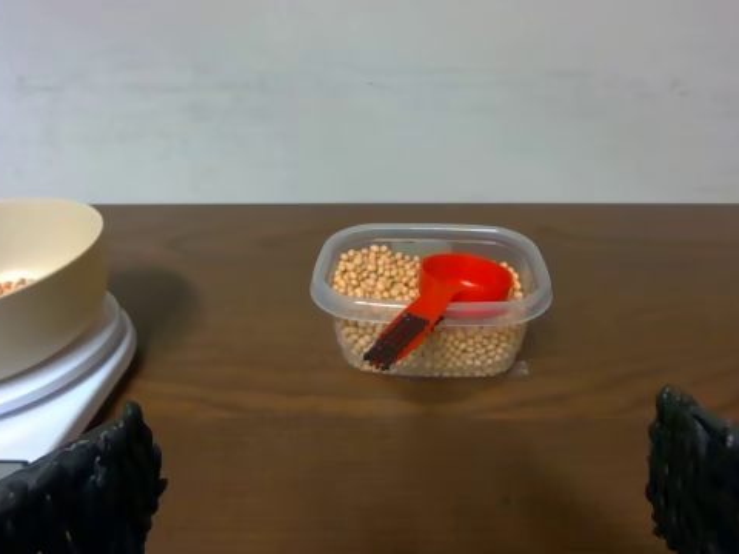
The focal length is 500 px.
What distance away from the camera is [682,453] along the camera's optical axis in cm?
7.8

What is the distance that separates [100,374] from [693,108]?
63.5 cm

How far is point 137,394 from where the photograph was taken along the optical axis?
354 mm

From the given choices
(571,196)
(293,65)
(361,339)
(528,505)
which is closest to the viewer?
(528,505)

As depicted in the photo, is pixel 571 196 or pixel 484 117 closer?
pixel 484 117

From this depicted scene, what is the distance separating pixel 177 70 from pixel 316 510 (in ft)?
1.59

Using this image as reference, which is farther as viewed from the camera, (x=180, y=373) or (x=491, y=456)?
(x=180, y=373)

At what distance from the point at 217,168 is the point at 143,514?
561 mm

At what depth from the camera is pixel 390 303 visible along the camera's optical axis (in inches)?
12.05

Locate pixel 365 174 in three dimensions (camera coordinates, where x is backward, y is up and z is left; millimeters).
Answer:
(-605, 124, 4)

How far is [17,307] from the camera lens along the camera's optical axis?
270 mm

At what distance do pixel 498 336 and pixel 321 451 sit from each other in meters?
0.13

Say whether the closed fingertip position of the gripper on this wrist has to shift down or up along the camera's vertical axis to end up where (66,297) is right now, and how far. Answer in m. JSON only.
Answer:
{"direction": "up", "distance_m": 0.022}

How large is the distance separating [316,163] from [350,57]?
12.7 centimetres

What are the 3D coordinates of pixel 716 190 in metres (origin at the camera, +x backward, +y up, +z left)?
(-0.591, 0.107, -0.428)

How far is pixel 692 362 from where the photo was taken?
1.161ft

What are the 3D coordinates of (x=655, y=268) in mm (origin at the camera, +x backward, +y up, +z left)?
(-470, 8, -277)

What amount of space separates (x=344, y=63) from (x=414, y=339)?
1.273ft

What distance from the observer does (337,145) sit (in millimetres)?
588

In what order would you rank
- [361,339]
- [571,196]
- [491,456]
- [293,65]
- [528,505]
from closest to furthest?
1. [528,505]
2. [491,456]
3. [361,339]
4. [293,65]
5. [571,196]

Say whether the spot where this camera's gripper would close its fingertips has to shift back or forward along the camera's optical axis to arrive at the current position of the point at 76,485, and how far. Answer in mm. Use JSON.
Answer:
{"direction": "back", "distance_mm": 17}

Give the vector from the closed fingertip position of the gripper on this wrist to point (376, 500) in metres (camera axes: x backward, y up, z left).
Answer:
(-0.178, -0.088, 0.000)

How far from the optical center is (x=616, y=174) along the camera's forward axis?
589 millimetres

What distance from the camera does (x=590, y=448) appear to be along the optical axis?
0.29m

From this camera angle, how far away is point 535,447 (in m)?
0.30

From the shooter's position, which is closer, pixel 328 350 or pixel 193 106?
pixel 328 350

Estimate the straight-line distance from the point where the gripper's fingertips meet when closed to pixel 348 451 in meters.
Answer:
0.22
